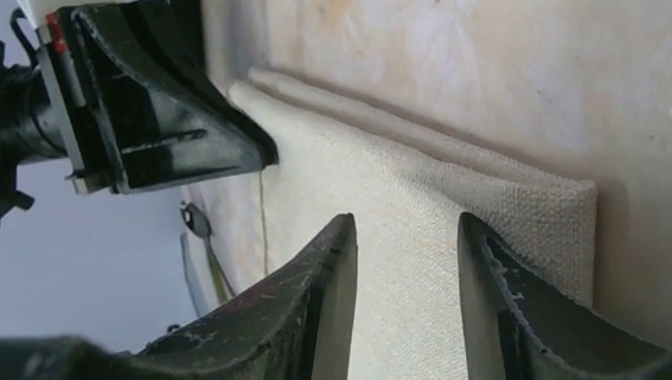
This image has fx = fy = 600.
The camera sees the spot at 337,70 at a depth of 224 mm.
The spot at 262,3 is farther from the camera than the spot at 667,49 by 221 mm.
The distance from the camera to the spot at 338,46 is 219 mm.
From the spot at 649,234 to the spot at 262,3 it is 251 mm.
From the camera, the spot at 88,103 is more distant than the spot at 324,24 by 102 mm.
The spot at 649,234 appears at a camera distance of 98 mm.
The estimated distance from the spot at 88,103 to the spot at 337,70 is 166 mm.
